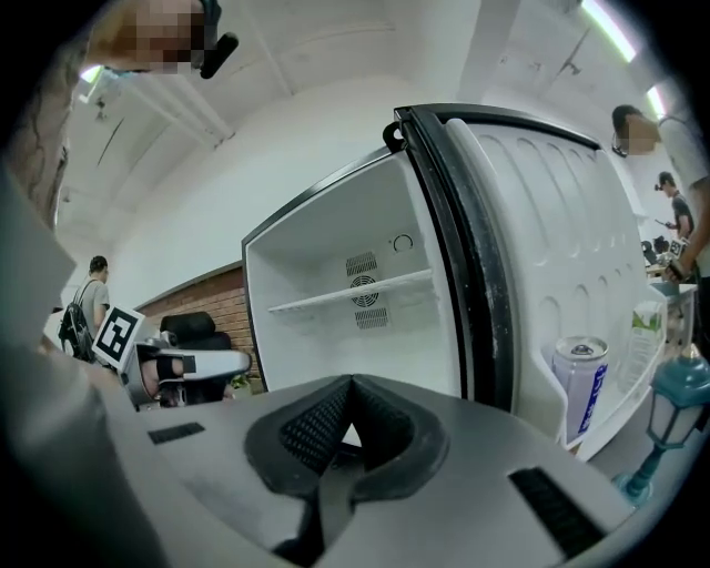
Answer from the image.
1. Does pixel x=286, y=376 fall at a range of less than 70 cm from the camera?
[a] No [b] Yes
[b] Yes
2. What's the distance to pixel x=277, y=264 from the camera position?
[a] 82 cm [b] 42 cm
[b] 42 cm
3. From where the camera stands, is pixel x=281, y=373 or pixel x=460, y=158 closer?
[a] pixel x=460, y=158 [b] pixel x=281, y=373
[a] pixel x=460, y=158
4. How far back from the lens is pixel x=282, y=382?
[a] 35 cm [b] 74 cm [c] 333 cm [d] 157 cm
[a] 35 cm
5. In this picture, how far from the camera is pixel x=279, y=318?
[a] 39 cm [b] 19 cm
[a] 39 cm
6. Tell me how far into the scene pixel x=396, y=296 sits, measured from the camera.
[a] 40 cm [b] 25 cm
[a] 40 cm
